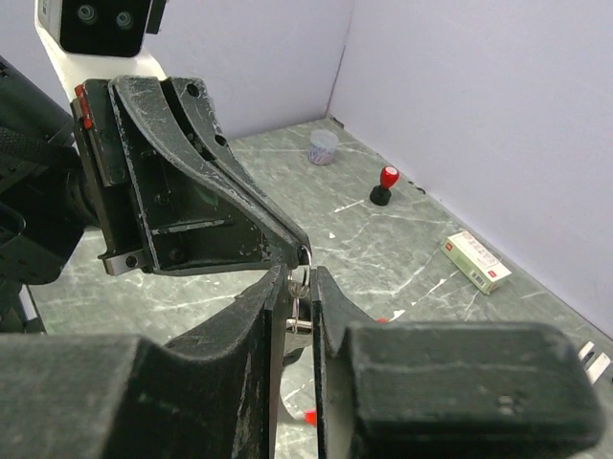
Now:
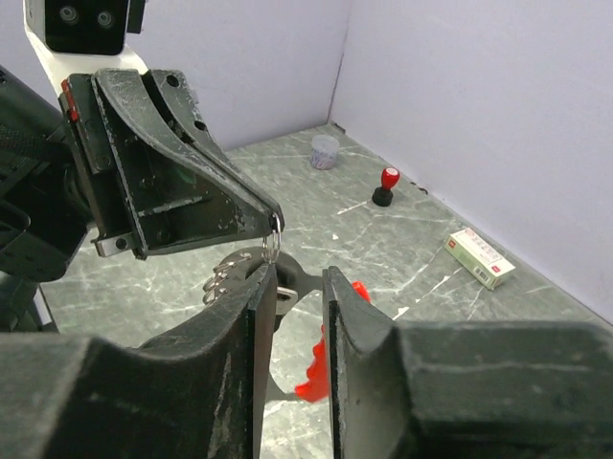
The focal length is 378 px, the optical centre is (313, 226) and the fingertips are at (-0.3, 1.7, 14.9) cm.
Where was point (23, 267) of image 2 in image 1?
[15, 269]
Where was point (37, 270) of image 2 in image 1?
[30, 273]
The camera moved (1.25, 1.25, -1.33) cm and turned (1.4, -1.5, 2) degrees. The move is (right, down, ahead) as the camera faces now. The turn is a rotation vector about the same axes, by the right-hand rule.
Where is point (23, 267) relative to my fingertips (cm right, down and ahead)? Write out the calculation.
Same point in image 1: (15, 269)
Lens distortion: small
With the camera's turn undone = (15, 269) rotated by (-1.4, 1.5, -2) degrees = (32, 287)
Parallax in y = 287 − 267 = 20 px
Pixels from centre = 287 − 226 = 61 px
Depth = (focal length × move down − pixels from centre × move ahead) / parallax = (378 × 1.25 − 61 × (-1.33)) / 20 = (472.5 − (-81.13)) / 20 = 553.63 / 20 = 27.7 cm
Right of the camera ≈ -21.6 cm
Down from the camera ≈ 3.0 cm
From the fingertips = (right, down, depth) − fingertips = (-21.6, 3.0, 27.7) − (-0.3, 1.7, 14.9) = (-21.3, 1.3, 12.8) cm
Would closing now pinch that exact spot? no
